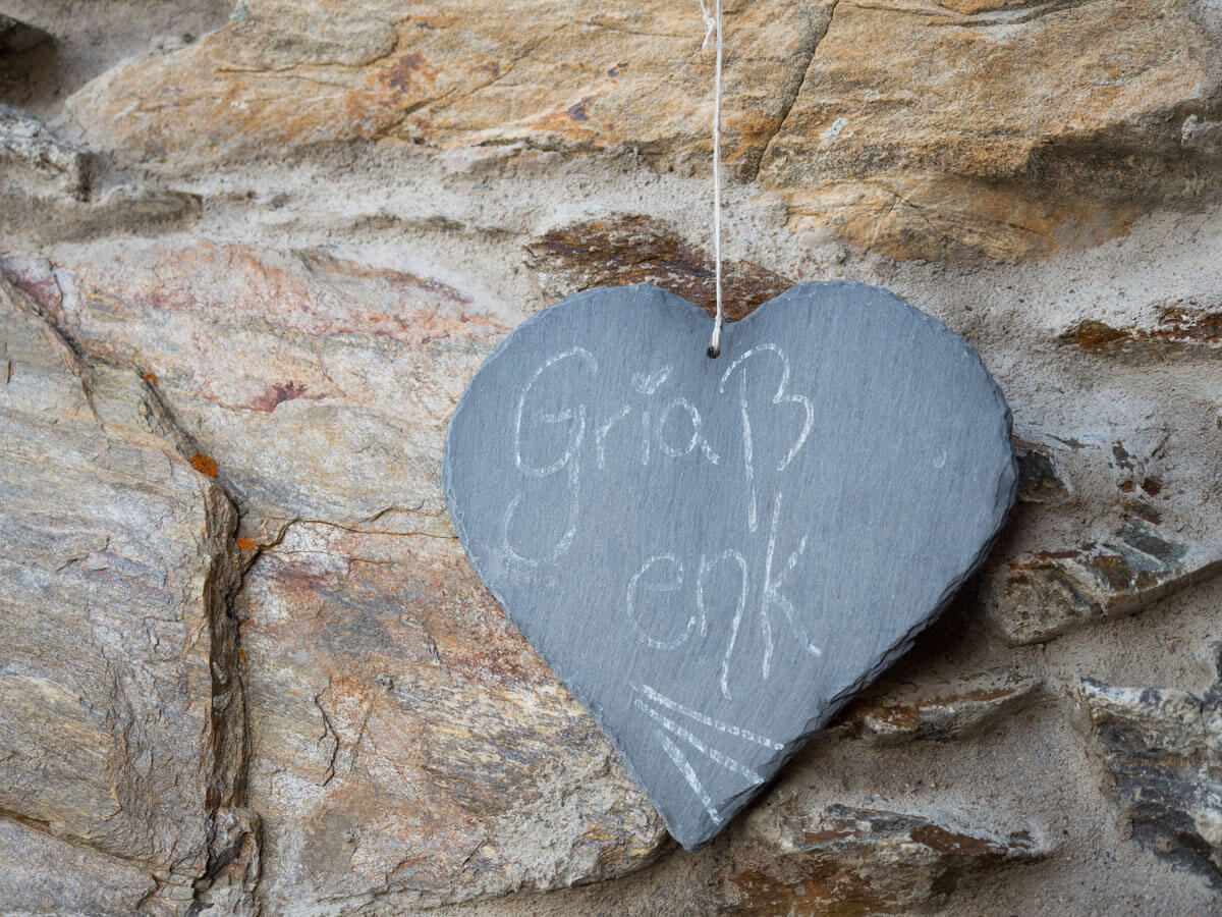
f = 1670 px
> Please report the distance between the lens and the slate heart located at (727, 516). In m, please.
Roughly 0.702 m.
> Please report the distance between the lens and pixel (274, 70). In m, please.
Roughly 0.837 m.
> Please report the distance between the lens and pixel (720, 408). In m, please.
Roughly 0.712 m.
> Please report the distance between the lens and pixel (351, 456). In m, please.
Roughly 0.777 m.
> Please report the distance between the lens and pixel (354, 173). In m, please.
Roughly 0.836 m.
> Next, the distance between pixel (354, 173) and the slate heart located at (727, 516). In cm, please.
The distance is about 27.8 cm.
